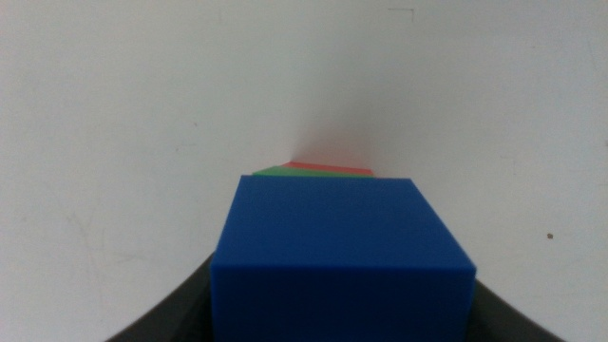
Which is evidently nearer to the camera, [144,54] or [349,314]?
[349,314]

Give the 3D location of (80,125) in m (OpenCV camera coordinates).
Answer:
(-0.136, -0.027, 0.263)

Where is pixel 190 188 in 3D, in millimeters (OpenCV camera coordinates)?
(-69, 11, 262)

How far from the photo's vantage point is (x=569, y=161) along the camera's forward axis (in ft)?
0.812

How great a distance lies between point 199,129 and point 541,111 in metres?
0.198

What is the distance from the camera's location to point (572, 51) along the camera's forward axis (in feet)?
0.801

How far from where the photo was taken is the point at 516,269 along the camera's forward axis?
0.253 meters

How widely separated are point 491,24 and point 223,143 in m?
0.170

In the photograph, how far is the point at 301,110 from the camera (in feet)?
0.833

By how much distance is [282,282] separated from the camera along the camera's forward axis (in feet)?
0.301

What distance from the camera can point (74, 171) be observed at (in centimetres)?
26.8

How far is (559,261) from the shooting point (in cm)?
25.1

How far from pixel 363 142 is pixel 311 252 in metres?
0.165

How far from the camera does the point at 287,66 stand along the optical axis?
25.1cm

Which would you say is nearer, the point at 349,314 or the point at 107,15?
the point at 349,314

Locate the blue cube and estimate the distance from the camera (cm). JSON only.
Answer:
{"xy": [339, 258], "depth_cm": 9.5}

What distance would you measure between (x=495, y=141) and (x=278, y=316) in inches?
7.93
